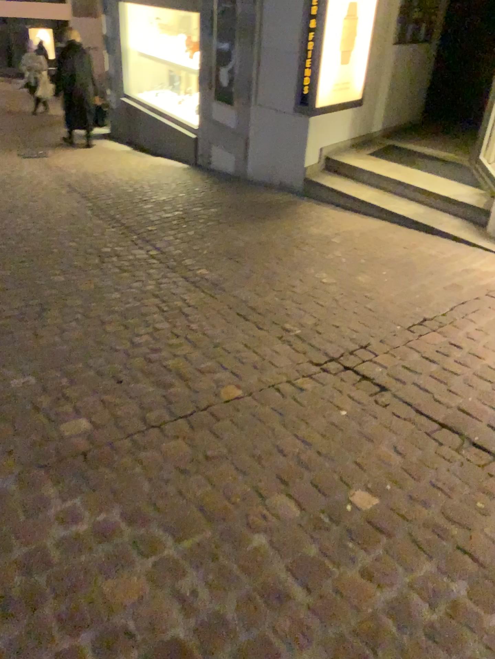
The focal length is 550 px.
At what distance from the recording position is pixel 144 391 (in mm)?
2252

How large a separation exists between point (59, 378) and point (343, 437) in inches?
47.3

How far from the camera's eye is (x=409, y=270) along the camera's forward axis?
354cm

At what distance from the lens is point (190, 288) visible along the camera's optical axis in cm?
331

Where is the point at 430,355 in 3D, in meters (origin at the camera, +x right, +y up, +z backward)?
(0.88, -0.16, -2.61)

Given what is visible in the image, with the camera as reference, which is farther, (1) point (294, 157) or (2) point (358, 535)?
(1) point (294, 157)

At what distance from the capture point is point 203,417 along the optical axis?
2096mm

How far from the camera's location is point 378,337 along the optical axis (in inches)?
109

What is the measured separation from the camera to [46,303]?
3012 mm

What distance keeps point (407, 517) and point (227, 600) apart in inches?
24.8

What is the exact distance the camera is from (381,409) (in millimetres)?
2225

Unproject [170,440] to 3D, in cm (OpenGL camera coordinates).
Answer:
(-27, -42, -196)

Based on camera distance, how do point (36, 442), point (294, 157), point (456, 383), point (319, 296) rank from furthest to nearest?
point (294, 157)
point (319, 296)
point (456, 383)
point (36, 442)

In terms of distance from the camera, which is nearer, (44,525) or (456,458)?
(44,525)

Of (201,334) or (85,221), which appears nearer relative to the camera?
(201,334)

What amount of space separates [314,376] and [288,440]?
1.66 feet

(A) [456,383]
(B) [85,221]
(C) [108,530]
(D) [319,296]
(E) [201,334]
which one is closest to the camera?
(C) [108,530]

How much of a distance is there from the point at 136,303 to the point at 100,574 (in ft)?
6.04

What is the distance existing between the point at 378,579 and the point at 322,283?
2.13m

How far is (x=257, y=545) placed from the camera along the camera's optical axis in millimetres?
1528

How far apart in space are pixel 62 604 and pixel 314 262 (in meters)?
2.74

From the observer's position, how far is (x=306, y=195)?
497 centimetres

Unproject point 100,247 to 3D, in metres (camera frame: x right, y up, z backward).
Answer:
(-1.07, 0.55, -3.99)
